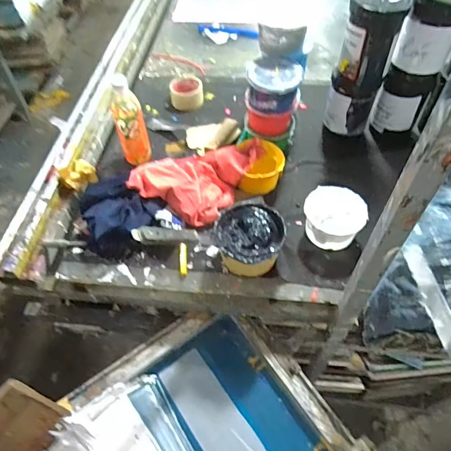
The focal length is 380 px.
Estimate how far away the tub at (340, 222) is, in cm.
76.8
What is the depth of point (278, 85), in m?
0.78
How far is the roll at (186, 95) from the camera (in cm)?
106.0
